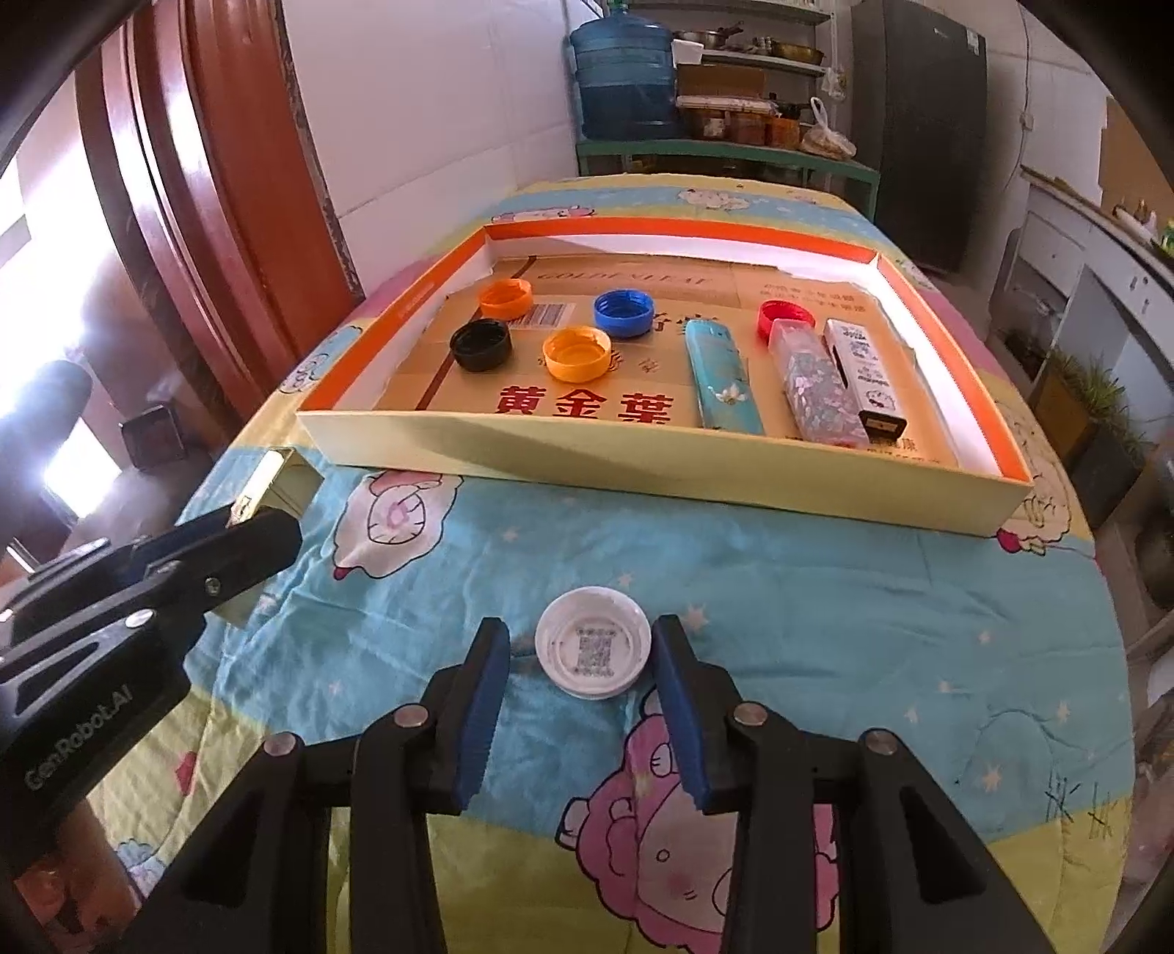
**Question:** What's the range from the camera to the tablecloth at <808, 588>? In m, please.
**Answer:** It's about 0.128 meters away.

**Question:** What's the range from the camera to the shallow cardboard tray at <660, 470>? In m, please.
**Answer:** It's about 0.144 meters away.

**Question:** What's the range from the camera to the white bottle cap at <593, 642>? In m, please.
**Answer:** It's about 0.121 meters away.

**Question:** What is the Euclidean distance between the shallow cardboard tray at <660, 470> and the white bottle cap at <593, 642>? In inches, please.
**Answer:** That's roughly 2.3 inches.

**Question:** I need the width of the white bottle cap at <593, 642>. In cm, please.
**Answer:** Somewhere near 3.1 centimeters.

